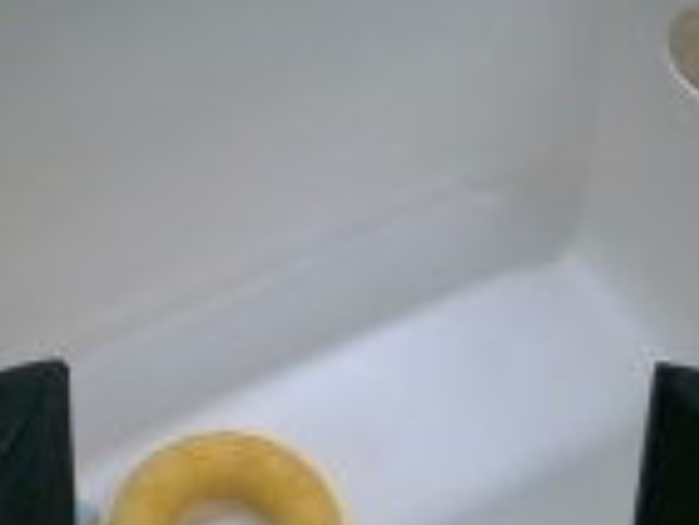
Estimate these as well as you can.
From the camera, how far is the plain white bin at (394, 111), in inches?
14.6 in.
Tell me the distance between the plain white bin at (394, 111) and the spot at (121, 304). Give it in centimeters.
11.2 cm.
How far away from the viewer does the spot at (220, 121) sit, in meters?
0.321 m.
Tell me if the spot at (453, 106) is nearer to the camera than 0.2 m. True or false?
False.
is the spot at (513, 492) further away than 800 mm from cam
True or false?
False.
